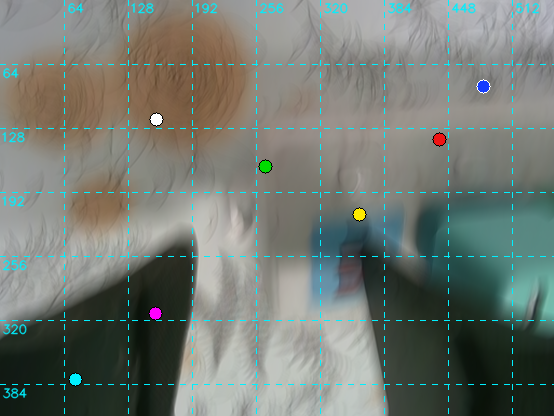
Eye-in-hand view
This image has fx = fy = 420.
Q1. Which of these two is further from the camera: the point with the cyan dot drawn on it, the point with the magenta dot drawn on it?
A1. The point with the magenta dot drawn on it

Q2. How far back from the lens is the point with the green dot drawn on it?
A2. Around 5.3 in

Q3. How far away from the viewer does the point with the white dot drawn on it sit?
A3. Around 5.8 in

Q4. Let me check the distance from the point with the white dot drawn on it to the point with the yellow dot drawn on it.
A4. Around 3.1 in

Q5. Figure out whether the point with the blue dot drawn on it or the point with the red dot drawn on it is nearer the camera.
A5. The point with the red dot drawn on it

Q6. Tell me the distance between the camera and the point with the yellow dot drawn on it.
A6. Around 5.6 in

